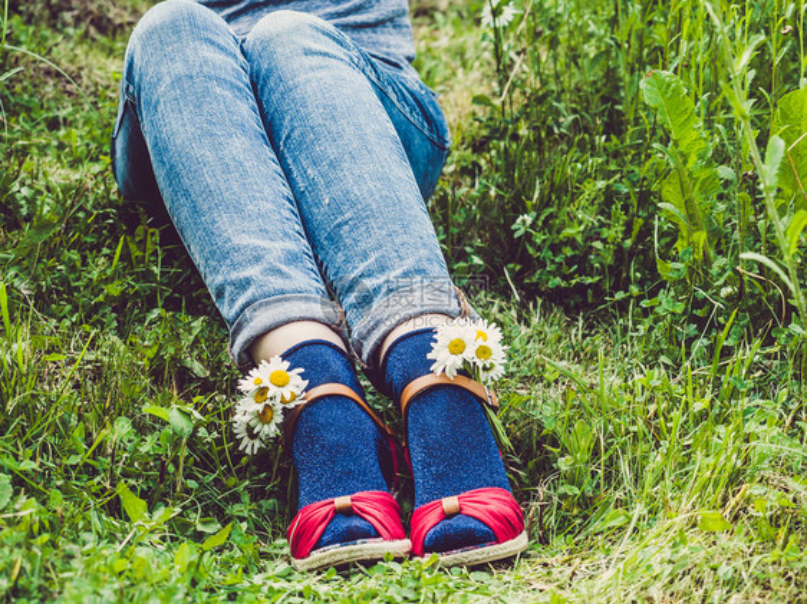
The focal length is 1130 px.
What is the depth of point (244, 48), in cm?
111.8
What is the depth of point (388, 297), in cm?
99.0
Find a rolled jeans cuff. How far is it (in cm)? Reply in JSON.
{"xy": [404, 313], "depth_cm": 98.6}
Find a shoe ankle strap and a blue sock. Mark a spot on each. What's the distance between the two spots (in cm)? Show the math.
Shoe ankle strap: pixel (332, 392), depth ≈ 96.1 cm
Blue sock: pixel (444, 441), depth ≈ 94.9 cm
Gap across the image ≈ 10.3 cm
Depth gap = 96.1 − 94.9 = 1.2 cm
Distance = √(gap across the image² + depth gap²) = √(10.3² + 1.2²) = 10.4 cm
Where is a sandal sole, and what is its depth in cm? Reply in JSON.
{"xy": [352, 554], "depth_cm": 89.5}
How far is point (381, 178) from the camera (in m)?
1.026
